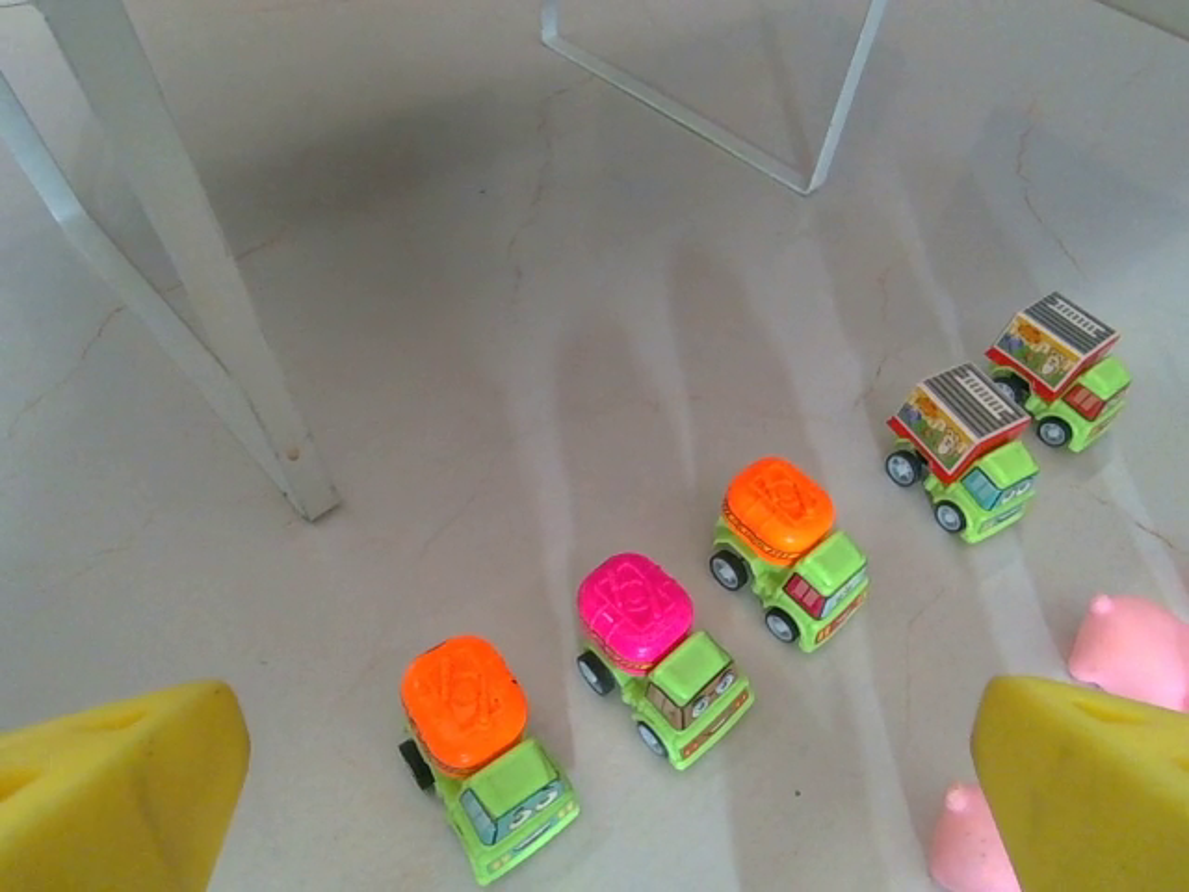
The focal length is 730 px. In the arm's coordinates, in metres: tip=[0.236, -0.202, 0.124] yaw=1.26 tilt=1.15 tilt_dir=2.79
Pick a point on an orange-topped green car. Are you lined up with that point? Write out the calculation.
Orange-topped green car: pixel (777, 543)
Going straight down, the gripper lands at: (566, 875)
Gap right in the picture ~ 0.055 m
Gap up in the picture ~ 0.077 m
Picture right, in the arm's axes = (cos(yaw), sin(yaw)) = (cos(1.26), sin(1.26)) = (0.306, 0.952)
Picture up, in the arm's axes = (-sin(yaw), cos(yaw)) = (-0.952, 0.306)
Move = gap right * picture right + gap up * picture up = 0.055 * (0.306, 0.952) + 0.077 * (-0.952, 0.306) = (-0.056, 0.076) m
New position = tip + move = (0.236, -0.202) + (-0.056, 0.076) = (0.180, -0.126) m
Length of the move = sqrt((-0.056)**2 + 0.076**2) = 0.094 m
Lined up (within 0.02 m)? 0.094 >= 0.02, so no
